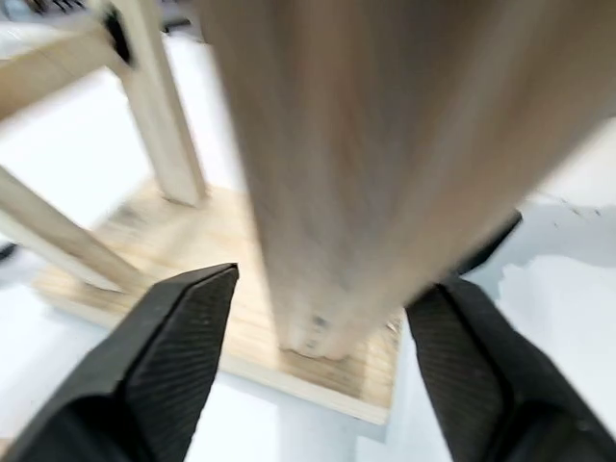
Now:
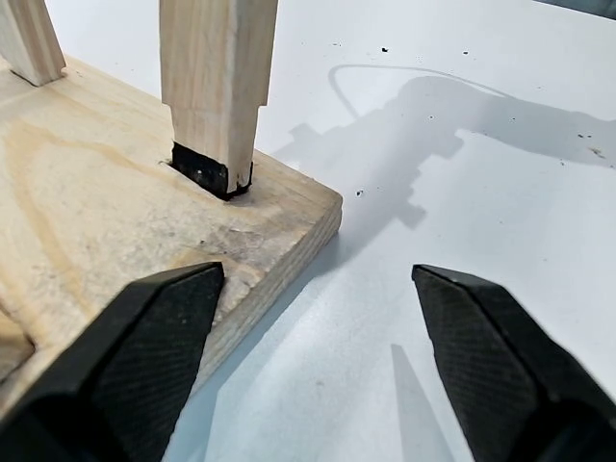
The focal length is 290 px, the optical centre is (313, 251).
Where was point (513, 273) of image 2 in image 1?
[548, 313]
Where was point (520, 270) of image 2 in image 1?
[551, 311]
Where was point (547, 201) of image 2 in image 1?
[557, 259]
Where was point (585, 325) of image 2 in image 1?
[598, 342]
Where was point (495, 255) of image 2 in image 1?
[533, 302]
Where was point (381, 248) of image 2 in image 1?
hidden
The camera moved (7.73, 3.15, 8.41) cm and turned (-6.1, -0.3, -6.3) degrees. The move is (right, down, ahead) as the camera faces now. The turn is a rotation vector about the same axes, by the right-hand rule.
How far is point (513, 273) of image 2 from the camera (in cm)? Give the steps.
In image 1: (548, 313)
Lens distortion: small
With the camera's turn undone = (548, 313) rotated by (6.1, 0.3, 6.3) degrees = (539, 306)
Parallax in y = 306 - 273 = 33 px
Pixels from centre = 306 - 251 = 55 px
Depth = (focal length · move down - pixels from centre · move ahead) / parallax = (290 · 3.15 - 55 · 8.41) / 33 = (913.5 - 462.55) / 33 = 450.95 / 33 = 13.7 cm
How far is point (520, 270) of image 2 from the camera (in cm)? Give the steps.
In image 1: (551, 311)
Lens distortion: small
With the camera's turn undone = (551, 311) rotated by (6.1, 0.3, 6.3) degrees = (542, 305)
Parallax in y = 305 - 270 = 35 px
Pixels from centre = 305 - 251 = 54 px
Depth = (focal length · move down - pixels from centre · move ahead) / parallax = (290 · 3.15 - 54 · 8.41) / 35 = (913.5 - 454.14) / 35 = 459.36 / 35 = 13.1 cm
